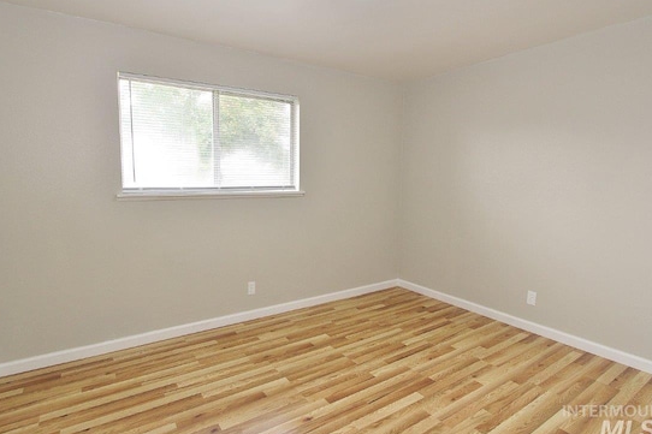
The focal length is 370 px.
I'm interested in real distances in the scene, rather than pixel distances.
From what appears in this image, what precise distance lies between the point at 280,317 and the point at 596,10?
3.32 m

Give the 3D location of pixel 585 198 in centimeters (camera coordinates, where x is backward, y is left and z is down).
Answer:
(-287, -199, -14)

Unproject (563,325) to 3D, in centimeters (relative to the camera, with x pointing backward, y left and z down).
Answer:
(-307, -196, 89)

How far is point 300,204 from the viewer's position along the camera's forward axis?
11.8 feet

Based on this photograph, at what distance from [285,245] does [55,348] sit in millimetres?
1943

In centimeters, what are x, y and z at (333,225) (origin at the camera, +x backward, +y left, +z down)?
(-388, -8, 9)

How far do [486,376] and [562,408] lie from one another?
45 cm

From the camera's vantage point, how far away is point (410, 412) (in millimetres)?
2127

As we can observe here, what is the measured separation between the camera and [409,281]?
4.42m

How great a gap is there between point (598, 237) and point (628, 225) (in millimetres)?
208

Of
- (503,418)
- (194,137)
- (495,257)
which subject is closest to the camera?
(503,418)

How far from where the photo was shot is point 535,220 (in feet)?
10.5

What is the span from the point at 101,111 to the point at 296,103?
5.37 feet

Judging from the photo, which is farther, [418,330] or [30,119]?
[418,330]

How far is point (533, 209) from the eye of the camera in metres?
3.20

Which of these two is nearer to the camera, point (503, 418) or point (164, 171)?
point (503, 418)

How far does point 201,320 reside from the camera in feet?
10.3

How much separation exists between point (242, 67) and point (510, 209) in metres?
2.70

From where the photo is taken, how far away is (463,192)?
3.74 meters

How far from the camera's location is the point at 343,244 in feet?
13.1

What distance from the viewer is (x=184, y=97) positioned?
291 cm

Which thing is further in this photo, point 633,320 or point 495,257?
point 495,257

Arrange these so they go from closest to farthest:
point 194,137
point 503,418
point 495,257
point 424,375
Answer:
point 503,418 → point 424,375 → point 194,137 → point 495,257
